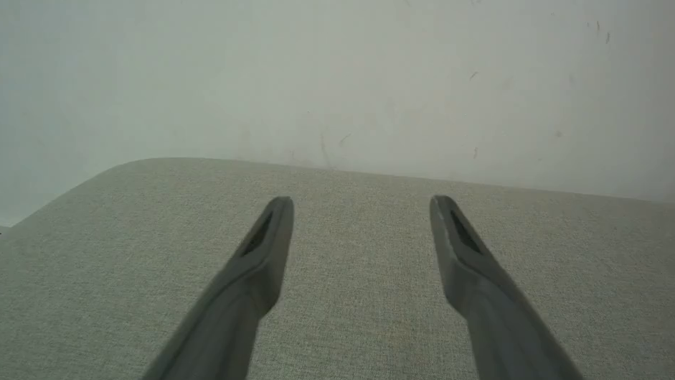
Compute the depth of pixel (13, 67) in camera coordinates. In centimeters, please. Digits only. 68.6
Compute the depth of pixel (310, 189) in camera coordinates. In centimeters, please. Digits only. 44.7
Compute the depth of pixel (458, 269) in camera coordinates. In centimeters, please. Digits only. 8.0
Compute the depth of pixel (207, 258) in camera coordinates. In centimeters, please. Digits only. 32.8
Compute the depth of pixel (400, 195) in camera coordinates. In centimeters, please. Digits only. 43.0
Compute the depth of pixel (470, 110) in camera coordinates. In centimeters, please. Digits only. 55.0
